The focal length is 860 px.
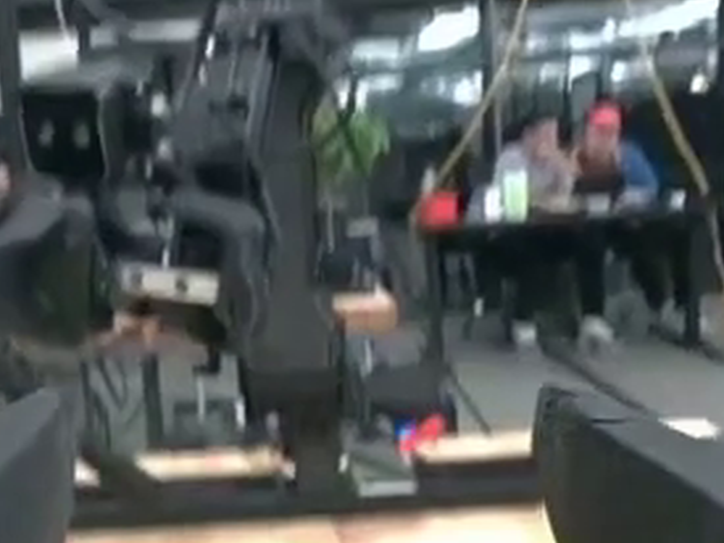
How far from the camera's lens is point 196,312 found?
12.83 inches

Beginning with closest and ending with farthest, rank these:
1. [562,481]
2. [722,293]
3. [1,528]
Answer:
[1,528], [562,481], [722,293]

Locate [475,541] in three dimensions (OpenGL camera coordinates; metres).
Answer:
(0.082, -0.202, -0.655)

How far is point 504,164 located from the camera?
4307 millimetres

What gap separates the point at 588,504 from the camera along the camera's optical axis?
97mm

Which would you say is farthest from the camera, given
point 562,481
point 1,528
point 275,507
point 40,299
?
point 275,507

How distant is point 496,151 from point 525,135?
0.160m

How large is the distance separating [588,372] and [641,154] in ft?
3.659

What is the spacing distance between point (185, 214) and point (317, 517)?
0.438m

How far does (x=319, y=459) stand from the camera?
0.710m

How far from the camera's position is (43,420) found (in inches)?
3.59

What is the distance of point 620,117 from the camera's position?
4397 millimetres

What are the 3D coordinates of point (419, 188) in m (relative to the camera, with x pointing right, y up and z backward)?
(0.265, 0.403, -4.273)

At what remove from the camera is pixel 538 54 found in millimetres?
4270

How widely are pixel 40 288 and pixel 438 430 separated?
0.547 metres

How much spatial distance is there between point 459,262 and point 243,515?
12.253 ft

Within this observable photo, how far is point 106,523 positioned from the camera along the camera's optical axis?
0.692m

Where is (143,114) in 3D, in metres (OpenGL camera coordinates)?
(-0.091, 0.065, -0.348)

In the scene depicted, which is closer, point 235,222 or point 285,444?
point 235,222

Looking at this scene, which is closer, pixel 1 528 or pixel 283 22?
pixel 1 528

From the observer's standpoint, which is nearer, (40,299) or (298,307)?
(40,299)

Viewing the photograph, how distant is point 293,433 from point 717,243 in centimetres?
427.6

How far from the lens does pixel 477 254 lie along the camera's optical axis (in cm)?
438.8
